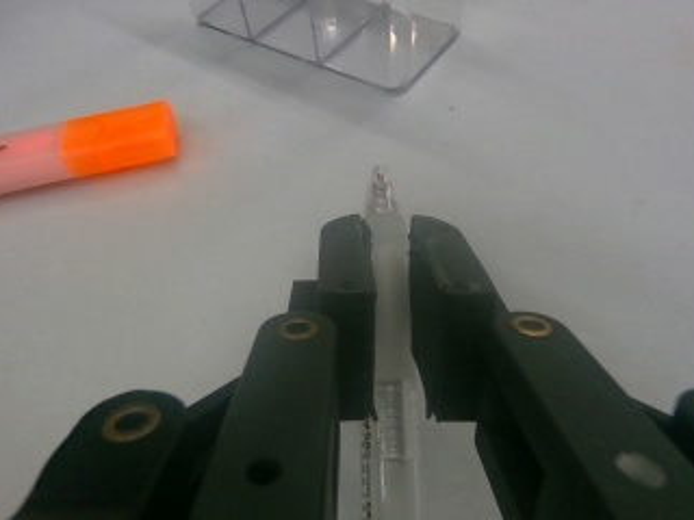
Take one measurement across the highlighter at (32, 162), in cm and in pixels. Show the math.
True size ≈ 2.2 cm
Edge pixels: (26, 130), (38, 186)
Size in the image = √((38 - 26)² + (186 - 130)²) = 57 px
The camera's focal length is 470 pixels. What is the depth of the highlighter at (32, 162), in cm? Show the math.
Depth = focal length × true size / size in the image = 470 × 2.2 / 57 = 18.1 cm
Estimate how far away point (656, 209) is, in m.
0.160
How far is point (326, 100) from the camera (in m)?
0.203
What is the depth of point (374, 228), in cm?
10.2
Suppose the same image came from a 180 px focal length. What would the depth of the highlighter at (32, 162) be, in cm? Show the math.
Depth = focal length × true size / size in the image = 180 × 2.2 / 57 = 6.9 cm
